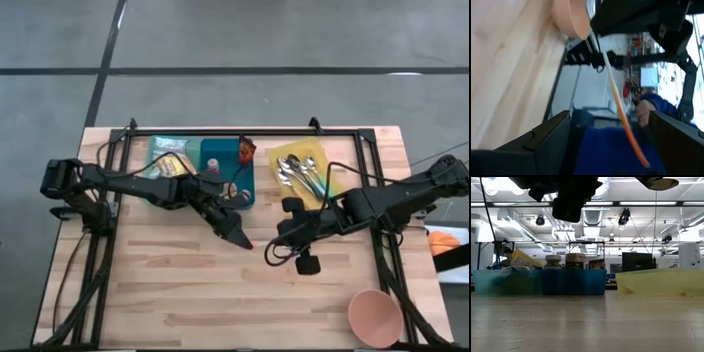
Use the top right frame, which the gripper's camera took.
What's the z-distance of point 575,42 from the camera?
About 53 cm
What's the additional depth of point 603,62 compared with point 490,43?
About 48 cm
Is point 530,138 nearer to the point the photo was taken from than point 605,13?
Yes
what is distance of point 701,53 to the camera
About 349 cm
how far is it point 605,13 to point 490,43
About 24 cm
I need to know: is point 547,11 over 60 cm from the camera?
No
